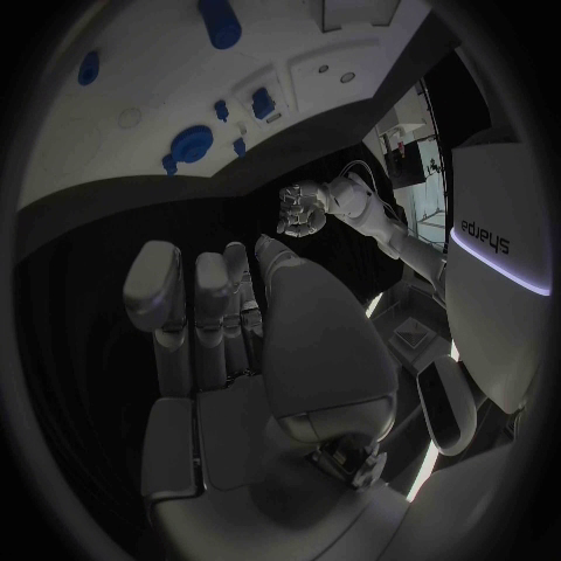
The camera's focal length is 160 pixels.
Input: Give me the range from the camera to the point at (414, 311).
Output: 2.496 m
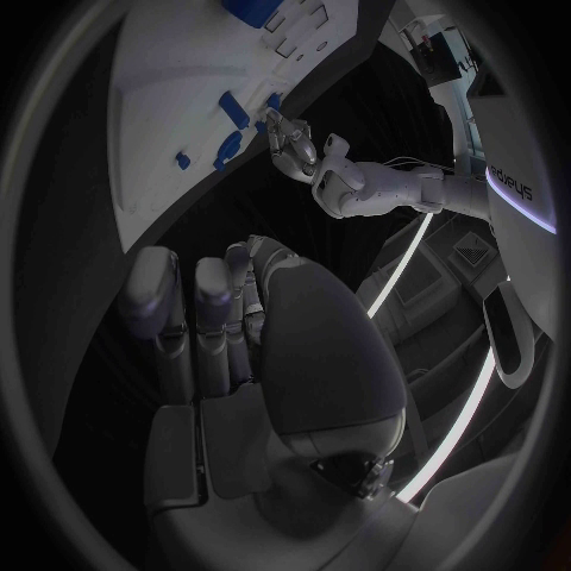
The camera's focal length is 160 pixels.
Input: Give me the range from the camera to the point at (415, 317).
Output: 1.701 m
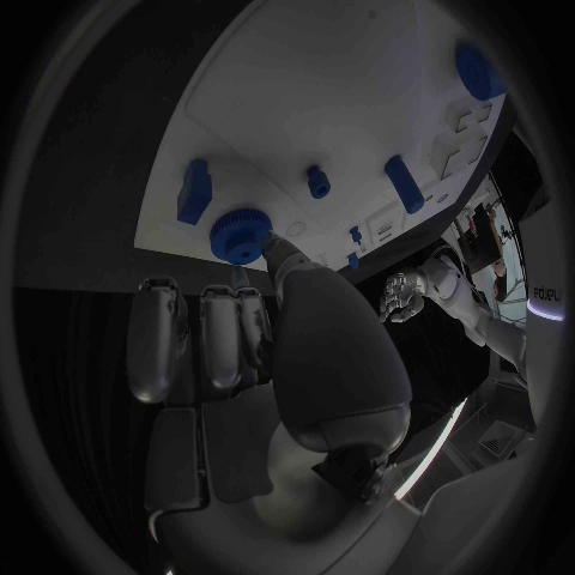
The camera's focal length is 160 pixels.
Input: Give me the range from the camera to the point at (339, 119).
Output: 0.068 m
